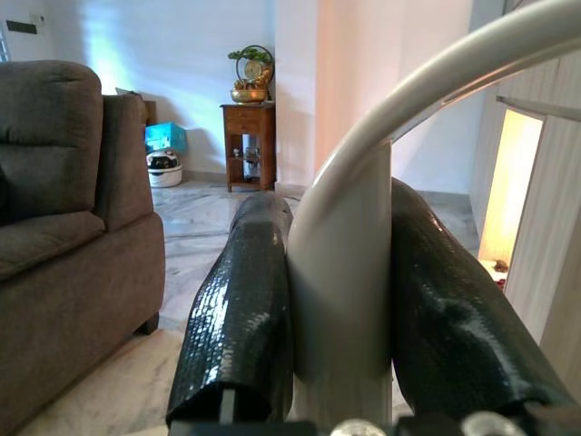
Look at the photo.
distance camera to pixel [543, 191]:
96 centimetres.
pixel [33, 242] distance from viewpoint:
84 centimetres.
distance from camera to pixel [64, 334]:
93 centimetres.
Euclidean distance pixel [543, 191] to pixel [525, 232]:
16 centimetres.
